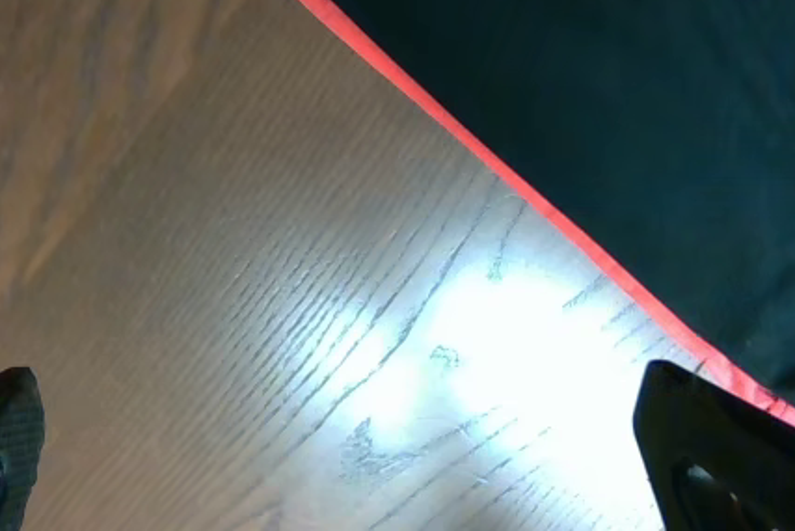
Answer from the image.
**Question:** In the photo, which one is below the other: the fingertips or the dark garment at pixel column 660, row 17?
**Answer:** The fingertips appear below the dark garment at pixel column 660, row 17 in the photo.

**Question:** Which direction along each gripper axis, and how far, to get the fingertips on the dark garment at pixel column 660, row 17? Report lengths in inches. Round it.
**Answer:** You'd move 6 inches to the right, 1 inch up and 8 inches forward.

